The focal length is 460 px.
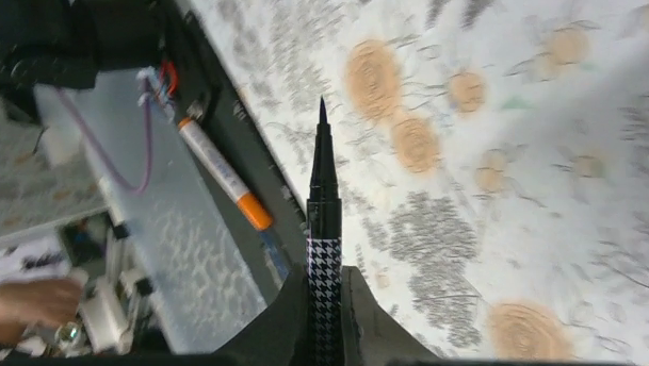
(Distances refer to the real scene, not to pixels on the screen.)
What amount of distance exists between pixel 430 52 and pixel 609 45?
0.243ft

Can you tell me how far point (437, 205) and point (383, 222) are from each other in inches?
1.70

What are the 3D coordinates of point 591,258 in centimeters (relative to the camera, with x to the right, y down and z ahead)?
(10.2, 2.9, 17.1)

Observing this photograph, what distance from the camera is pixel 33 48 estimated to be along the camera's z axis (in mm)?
334

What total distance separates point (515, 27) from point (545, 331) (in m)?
0.127

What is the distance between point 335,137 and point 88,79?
0.748 feet

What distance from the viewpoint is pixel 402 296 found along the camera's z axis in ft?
0.867

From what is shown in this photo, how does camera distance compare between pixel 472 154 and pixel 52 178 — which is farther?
pixel 52 178

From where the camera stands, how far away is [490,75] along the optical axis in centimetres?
18.7

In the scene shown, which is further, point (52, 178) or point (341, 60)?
point (52, 178)

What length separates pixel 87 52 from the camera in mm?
367

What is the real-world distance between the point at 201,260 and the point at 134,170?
0.207 m

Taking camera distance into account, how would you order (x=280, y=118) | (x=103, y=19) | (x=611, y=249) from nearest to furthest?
(x=611, y=249) → (x=280, y=118) → (x=103, y=19)

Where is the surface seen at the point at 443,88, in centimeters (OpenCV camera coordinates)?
(5.3, -4.1, 20.6)

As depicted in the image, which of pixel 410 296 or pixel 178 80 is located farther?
pixel 178 80

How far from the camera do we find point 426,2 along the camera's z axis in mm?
202

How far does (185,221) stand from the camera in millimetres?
525

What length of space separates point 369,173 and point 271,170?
4.18 inches

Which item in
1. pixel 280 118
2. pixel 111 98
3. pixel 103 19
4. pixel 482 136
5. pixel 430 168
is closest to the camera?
pixel 482 136

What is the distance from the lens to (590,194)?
0.166 meters

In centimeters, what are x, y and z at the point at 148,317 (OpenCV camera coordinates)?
(-33.9, 26.1, 87.6)

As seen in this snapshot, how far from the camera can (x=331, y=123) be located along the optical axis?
0.901 feet

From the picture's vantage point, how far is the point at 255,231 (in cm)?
38.7
